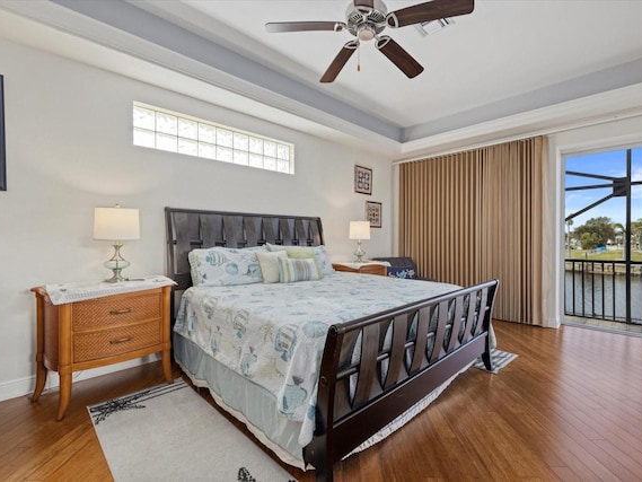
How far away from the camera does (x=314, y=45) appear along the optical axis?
2.98 meters

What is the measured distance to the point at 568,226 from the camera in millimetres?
4123

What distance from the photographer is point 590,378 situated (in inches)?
97.9

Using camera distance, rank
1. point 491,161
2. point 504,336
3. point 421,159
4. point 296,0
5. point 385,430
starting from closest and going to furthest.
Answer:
point 385,430 < point 296,0 < point 504,336 < point 491,161 < point 421,159

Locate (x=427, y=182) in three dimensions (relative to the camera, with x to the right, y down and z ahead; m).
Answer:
(1.73, -0.96, 5.15)

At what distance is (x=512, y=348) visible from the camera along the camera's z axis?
3.22 m

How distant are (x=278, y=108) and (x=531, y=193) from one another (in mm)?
3348

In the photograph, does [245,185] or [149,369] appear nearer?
[149,369]

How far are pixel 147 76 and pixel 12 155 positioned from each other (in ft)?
3.74

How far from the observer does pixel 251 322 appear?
73.5 inches

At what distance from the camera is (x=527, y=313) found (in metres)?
4.10

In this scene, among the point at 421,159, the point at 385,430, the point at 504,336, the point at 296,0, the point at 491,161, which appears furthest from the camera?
the point at 421,159

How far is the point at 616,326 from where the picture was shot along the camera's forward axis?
388 centimetres

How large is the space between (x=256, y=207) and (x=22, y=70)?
2112 mm

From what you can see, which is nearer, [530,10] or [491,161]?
[530,10]

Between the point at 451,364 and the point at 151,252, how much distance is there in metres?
2.67

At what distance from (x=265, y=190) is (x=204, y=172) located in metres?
0.73

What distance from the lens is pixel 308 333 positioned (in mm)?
1521

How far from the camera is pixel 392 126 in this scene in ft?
16.4

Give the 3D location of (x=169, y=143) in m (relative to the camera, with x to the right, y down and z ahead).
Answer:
(-1.46, -0.94, 3.15)

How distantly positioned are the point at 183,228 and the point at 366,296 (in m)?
1.86

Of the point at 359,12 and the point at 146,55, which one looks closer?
the point at 359,12

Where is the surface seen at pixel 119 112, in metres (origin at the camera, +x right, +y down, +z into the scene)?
(-1.71, -1.09, 2.77)
